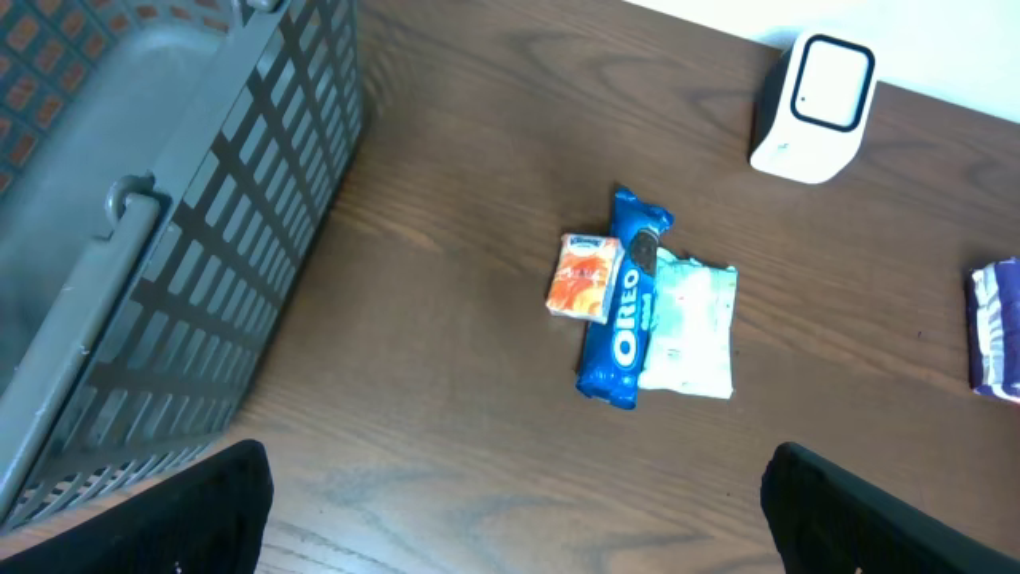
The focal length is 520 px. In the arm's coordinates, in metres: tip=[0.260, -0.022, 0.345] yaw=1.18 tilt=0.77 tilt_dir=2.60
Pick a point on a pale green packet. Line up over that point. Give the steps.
Pale green packet: pixel (695, 287)
Where the gripper would land: (450, 452)
Gap right in the image ≈ 0.206 m
Gap up in the image ≈ 0.139 m
Image right, in the arm's axes = (cos(yaw), sin(yaw)) = (cos(1.18), sin(1.18)) = (0.381, 0.925)
Image up, in the arm's axes = (-sin(yaw), cos(yaw)) = (-0.925, 0.381)
Move = gap right × image right + gap up × image up = 0.206 × (0.381, 0.925) + 0.139 × (-0.925, 0.381) = (-0.050, 0.244) m
Target = tip + move = (0.260, -0.022) + (-0.050, 0.244) = (0.210, 0.222) m
Distance to move = √((-0.050)² + 0.244²) = 0.249 m
Already lined up (within 0.02 m)? 0.249 ≥ 0.02, so no
